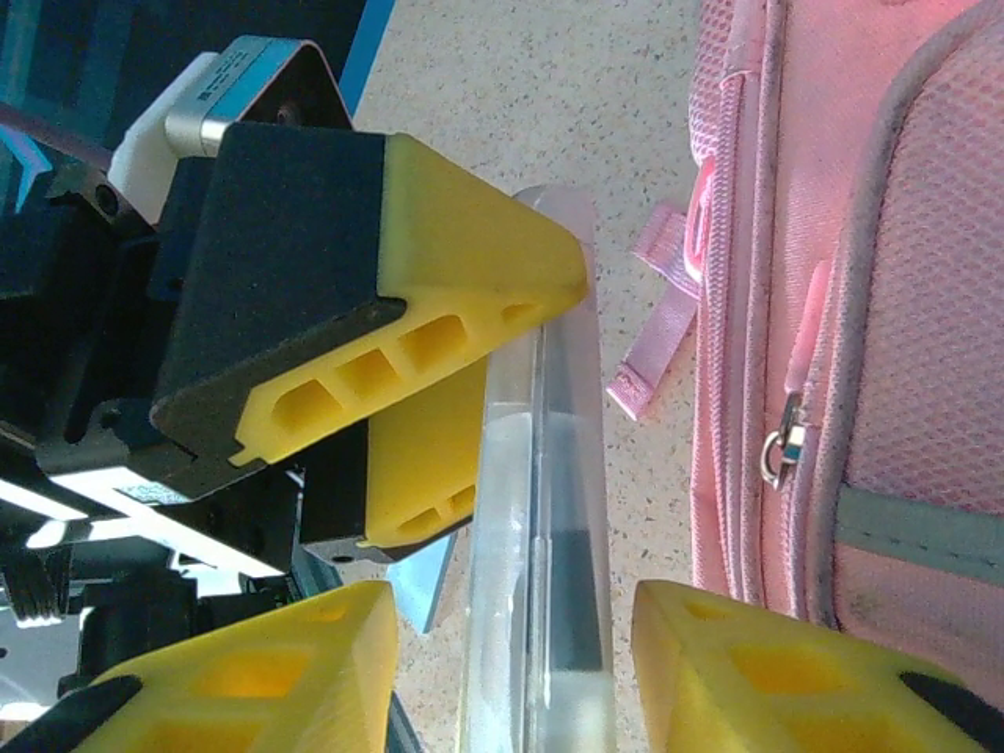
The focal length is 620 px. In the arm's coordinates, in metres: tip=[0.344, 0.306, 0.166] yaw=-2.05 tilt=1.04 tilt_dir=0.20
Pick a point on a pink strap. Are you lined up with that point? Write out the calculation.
Pink strap: pixel (643, 361)
Spot straight below the gripper: (663, 597)
Error right in the image ≈ -0.075 m
Error up in the image ≈ 0.090 m
Image right, in the arm's axes = (cos(yaw), sin(yaw)) = (cos(-2.05), sin(-2.05)) = (-0.461, -0.887)
Image up, in the arm's axes = (-sin(yaw), cos(yaw)) = (0.887, -0.461)
Move = error right · image right + error up · image up = -0.075 · (-0.461, -0.887) + 0.090 · (0.887, -0.461) = (0.114, 0.025) m
New position = tip + move = (0.344, 0.306) + (0.114, 0.025) = (0.458, 0.331) m
Length of the move = √(0.114² + 0.025²) = 0.117 m
Lined up (within 0.02 m)? 0.117 ≥ 0.02, so no
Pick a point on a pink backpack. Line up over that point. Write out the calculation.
Pink backpack: pixel (858, 309)
Spot straight below the gripper: (663, 597)
Error right in the image ≈ 0.043 m
Error up in the image ≈ 0.047 m
Image right, in the arm's axes = (cos(yaw), sin(yaw)) = (cos(-2.05), sin(-2.05)) = (-0.461, -0.887)
Image up, in the arm's axes = (-sin(yaw), cos(yaw)) = (0.887, -0.461)
Move = error right · image right + error up · image up = 0.043 · (-0.461, -0.887) + 0.047 · (0.887, -0.461) = (0.022, -0.060) m
New position = tip + move = (0.344, 0.306) + (0.022, -0.060) = (0.366, 0.246) m
Length of the move = √(0.022² + (-0.060)²) = 0.064 m
Lined up before moving (within 0.02 m)? 0.064 ≥ 0.02, so no
